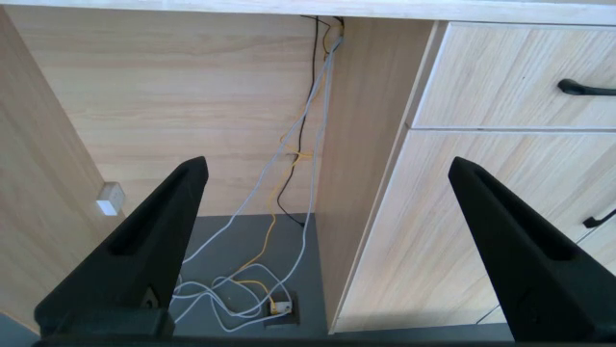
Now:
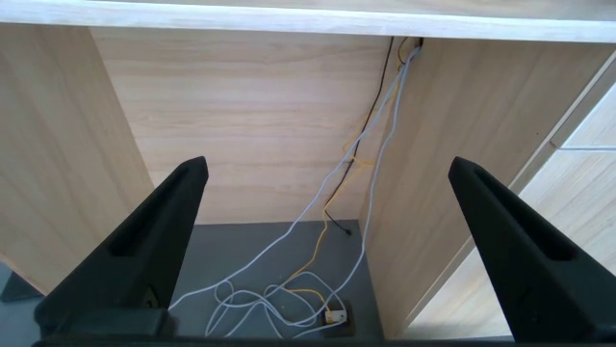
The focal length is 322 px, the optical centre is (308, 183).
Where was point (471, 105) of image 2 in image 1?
[367, 91]
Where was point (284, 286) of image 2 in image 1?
[232, 278]
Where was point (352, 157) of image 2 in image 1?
[297, 149]
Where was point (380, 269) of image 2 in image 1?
[325, 261]
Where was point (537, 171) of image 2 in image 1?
[398, 152]
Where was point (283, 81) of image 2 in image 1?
[215, 72]
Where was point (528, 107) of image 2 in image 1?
[394, 89]
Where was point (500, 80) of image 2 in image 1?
[381, 64]
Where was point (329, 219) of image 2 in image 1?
[282, 212]
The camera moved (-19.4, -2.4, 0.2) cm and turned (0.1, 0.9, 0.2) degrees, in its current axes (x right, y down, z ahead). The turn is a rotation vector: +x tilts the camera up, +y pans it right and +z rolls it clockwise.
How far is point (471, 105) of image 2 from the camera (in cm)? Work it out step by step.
In image 1: (367, 91)
Lens distortion: small
Corrected for the turn = (367, 91) rotated by (-0.1, -0.9, -0.2) degrees = (361, 92)
Shift in x = 361 - 471 = -110 px
Pixels from centre = 361 - 308 = 53 px
Depth = (focal length * move right - pixels from centre * move ahead) / shift = (322 * (-19.4) - 53 * 0.2) / (-110) = (-6246.8 - 10.6) / (-110) = -6257.4 / (-110) = 56.9 cm
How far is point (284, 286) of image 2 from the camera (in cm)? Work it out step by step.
In image 1: (232, 278)
Lens distortion: small
Corrected for the turn = (232, 278) rotated by (-0.1, -0.9, -0.2) degrees = (227, 279)
Shift in x = 227 - 284 = -57 px
Pixels from centre = 227 - 308 = -81 px
Depth = (focal length * move right - pixels from centre * move ahead) / shift = (322 * (-19.4) - (-81) * 0.2) / (-57) = (-6246.8 - (-16.2)) / (-57) = -6230.6 / (-57) = 109.3 cm
